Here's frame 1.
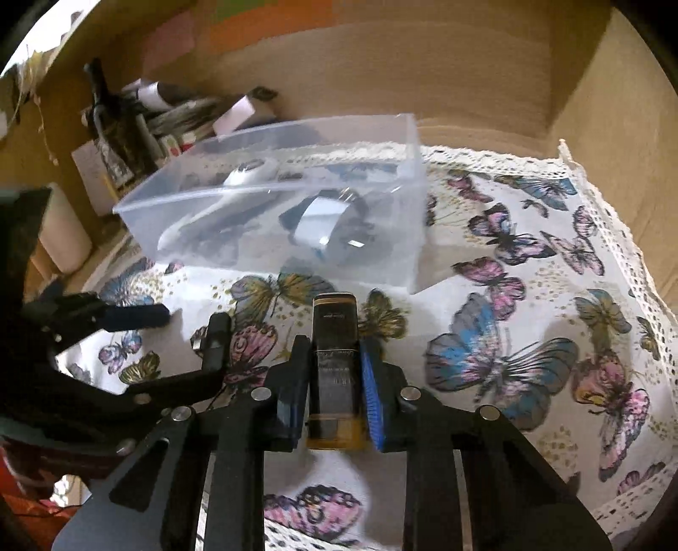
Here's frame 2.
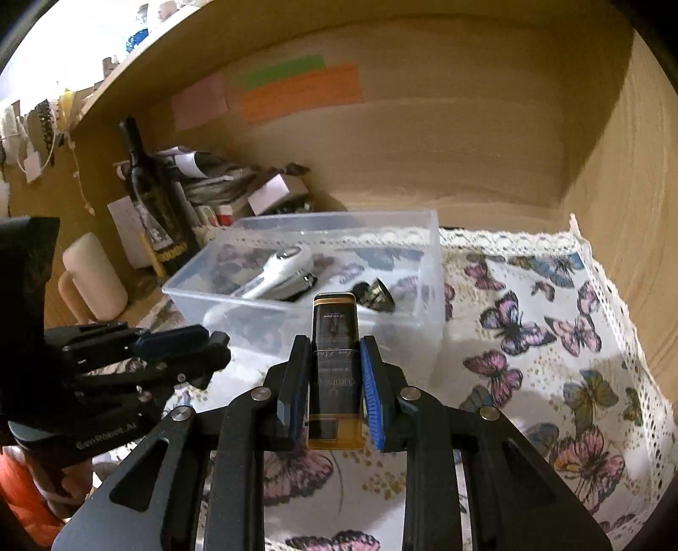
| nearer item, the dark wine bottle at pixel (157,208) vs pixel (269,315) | pixel (269,315) |
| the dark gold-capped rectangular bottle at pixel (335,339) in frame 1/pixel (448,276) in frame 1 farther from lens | pixel (448,276) in frame 1 |
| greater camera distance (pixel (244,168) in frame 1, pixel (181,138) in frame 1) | pixel (181,138) in frame 1 |
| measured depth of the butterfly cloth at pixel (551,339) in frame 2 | 6.9 inches |
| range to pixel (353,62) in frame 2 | 10.7 inches |
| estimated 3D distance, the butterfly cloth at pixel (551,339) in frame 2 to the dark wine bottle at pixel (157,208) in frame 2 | 20.0 inches |
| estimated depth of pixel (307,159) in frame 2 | 15.5 inches |
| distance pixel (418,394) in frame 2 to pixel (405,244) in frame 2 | 11.3 inches |
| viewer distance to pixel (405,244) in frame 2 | 13.4 inches |
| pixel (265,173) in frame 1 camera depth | 9.7 inches |
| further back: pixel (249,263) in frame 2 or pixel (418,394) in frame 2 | pixel (249,263) in frame 2 |
